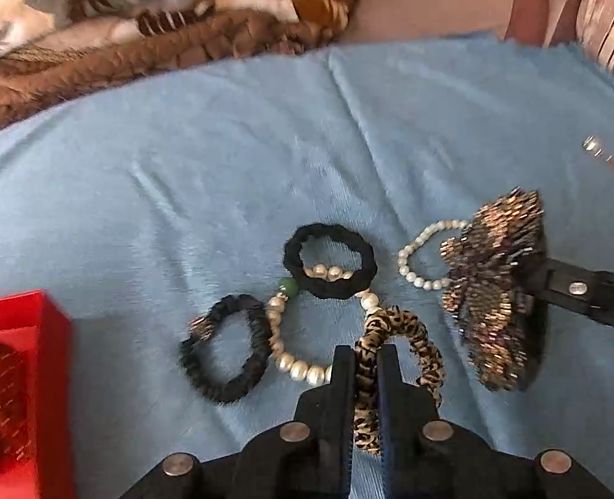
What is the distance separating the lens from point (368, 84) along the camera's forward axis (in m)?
0.35

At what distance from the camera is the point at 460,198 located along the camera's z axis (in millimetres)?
259

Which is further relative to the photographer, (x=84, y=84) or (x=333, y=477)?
(x=84, y=84)

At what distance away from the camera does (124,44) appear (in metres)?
0.33

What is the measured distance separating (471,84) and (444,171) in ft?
0.53

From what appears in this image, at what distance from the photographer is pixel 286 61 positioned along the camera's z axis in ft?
1.24

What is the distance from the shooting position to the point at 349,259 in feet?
0.76

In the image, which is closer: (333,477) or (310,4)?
(333,477)

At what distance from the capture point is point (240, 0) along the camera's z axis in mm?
346

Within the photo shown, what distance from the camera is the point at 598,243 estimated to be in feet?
0.77

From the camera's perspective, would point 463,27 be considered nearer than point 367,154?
No

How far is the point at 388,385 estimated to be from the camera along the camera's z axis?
0.10 m

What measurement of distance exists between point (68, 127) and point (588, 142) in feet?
1.76

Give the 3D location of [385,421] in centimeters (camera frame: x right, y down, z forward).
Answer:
(1.8, 4.1, 8.2)

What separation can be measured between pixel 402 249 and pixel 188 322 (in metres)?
0.14

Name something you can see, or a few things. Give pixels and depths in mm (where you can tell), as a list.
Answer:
- red box [55, 337]: 180 mm
- leopard-print scrunchie [401, 337]

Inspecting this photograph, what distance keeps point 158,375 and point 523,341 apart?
183 mm

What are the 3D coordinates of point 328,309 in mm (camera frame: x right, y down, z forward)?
(12, 34, 212)
